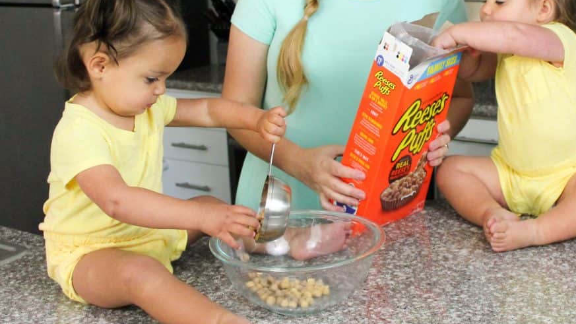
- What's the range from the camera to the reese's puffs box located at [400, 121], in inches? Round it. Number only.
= 78
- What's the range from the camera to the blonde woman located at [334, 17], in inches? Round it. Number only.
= 95
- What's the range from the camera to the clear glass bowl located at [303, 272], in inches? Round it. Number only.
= 71
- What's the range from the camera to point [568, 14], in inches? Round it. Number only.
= 88
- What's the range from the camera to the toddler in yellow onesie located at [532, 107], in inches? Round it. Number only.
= 84
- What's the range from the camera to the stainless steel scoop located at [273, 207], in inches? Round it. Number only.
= 73
